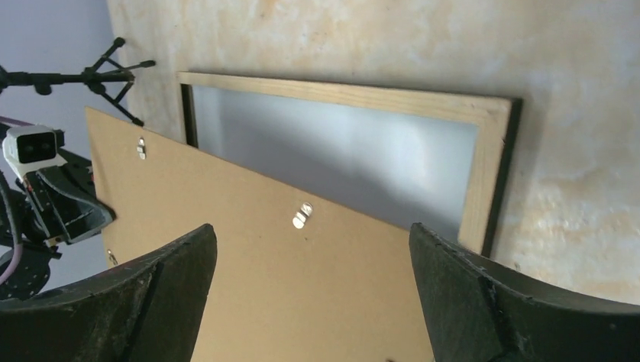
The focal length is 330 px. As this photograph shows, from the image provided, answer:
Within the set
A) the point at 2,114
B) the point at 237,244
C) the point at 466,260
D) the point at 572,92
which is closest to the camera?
the point at 466,260

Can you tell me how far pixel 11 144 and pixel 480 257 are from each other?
526mm

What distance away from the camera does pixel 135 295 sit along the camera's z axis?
0.081 meters

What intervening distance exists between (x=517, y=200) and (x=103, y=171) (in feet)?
1.360

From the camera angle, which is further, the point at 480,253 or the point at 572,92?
the point at 480,253

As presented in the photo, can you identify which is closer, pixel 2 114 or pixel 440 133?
pixel 440 133

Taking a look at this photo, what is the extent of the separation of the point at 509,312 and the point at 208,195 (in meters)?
0.260

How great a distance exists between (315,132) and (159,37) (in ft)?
1.268

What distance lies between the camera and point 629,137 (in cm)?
15.1

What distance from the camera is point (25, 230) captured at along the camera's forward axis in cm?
45.4

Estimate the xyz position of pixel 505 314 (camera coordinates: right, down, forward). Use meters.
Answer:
(0.041, 0.029, 0.071)

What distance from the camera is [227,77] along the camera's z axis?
1.202 ft

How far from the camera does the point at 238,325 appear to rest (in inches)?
12.48

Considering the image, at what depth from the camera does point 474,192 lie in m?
0.192

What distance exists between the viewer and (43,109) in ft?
2.231

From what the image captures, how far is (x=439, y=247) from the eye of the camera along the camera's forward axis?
0.112 metres

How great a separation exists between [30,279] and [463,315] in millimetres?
567

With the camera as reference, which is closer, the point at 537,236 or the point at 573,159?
the point at 573,159

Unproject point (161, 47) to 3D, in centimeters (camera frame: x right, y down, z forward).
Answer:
(-25.6, -21.5, 53.1)

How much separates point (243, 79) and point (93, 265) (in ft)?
2.323

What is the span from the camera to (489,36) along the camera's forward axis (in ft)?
0.603

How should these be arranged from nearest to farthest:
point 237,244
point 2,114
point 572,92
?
point 572,92 → point 237,244 → point 2,114

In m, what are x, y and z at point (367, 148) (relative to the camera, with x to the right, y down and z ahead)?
(0.038, -0.026, 0.263)
